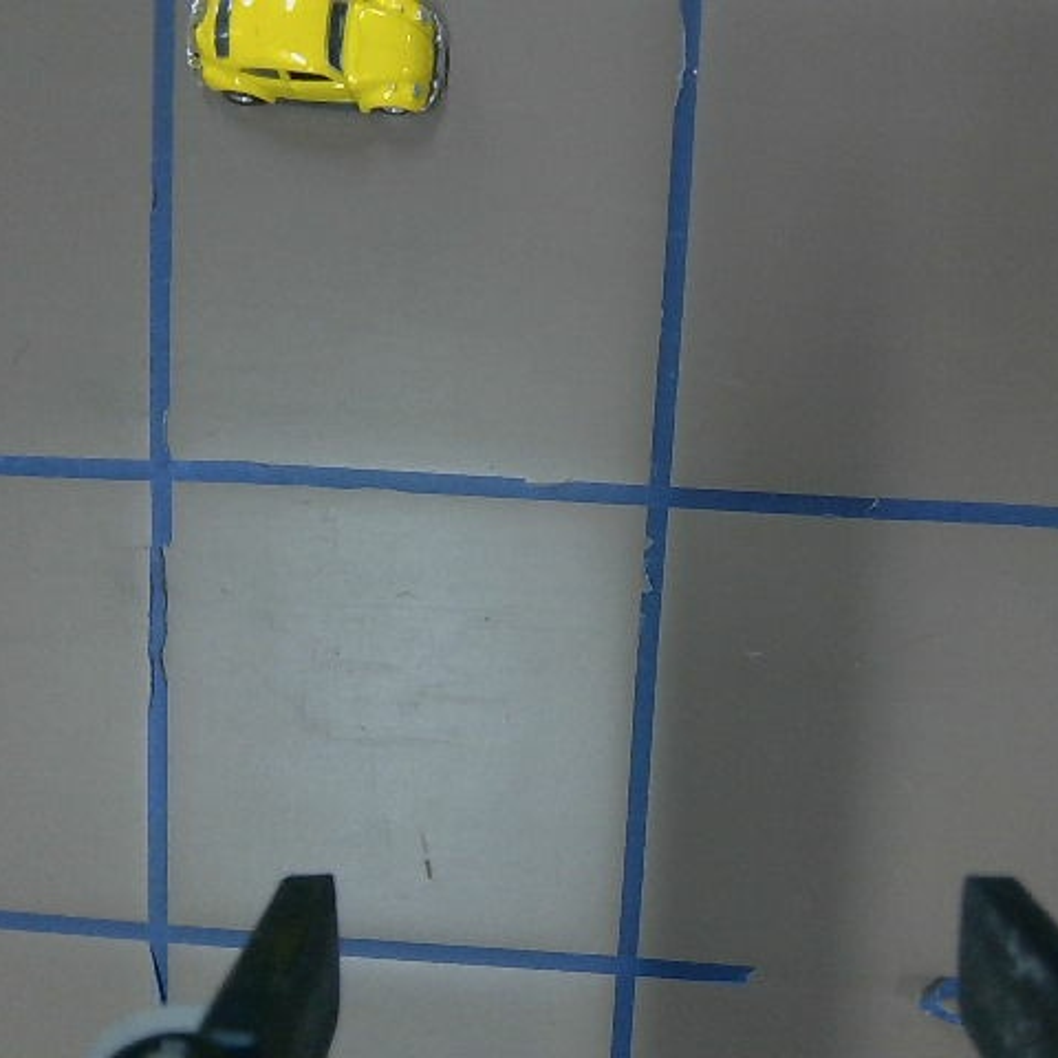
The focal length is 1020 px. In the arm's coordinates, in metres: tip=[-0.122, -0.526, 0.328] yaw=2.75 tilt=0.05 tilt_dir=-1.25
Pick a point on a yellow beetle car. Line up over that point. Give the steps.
Yellow beetle car: pixel (318, 54)
Where the gripper would land: (615, 599)
Gap right in the picture ≈ -0.122 m
Gap up in the picture ≈ 0.244 m
Picture right, in the arm's axes = (cos(yaw), sin(yaw)) = (cos(2.75), sin(2.75)) = (-0.924, 0.382)
Picture up, in the arm's axes = (-sin(yaw), cos(yaw)) = (-0.382, -0.924)
Move = gap right * picture right + gap up * picture up = -0.122 * (-0.924, 0.382) + 0.244 * (-0.382, -0.924) = (0.020, -0.272) m
Target = tip + move = (-0.122, -0.526) + (0.020, -0.272) = (-0.102, -0.798) m
Length of the move = sqrt(0.020^2 + (-0.272)^2) = 0.273 m
Lined up before the move (within 0.02 m)? 0.273 >= 0.02, so no
